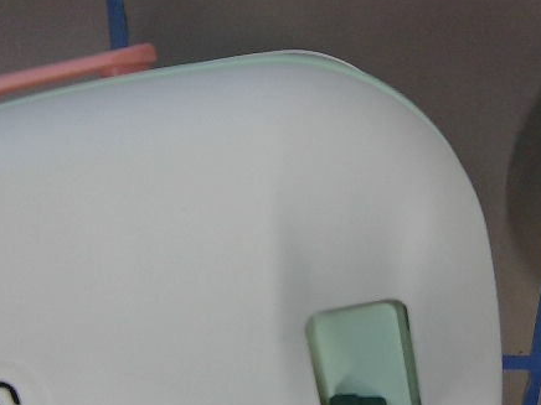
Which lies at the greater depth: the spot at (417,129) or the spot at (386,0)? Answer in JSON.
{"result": "spot at (386,0)"}
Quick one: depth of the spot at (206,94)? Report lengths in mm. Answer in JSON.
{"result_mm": 142}
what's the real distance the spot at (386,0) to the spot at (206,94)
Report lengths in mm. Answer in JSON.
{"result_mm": 182}
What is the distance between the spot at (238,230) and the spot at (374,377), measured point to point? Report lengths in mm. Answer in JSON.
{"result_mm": 52}
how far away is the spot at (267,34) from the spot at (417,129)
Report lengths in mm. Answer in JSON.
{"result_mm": 175}
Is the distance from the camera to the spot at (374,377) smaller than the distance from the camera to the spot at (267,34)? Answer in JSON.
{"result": true}
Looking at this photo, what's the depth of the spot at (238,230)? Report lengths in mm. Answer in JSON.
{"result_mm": 140}
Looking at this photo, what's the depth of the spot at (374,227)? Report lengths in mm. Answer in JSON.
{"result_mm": 139}
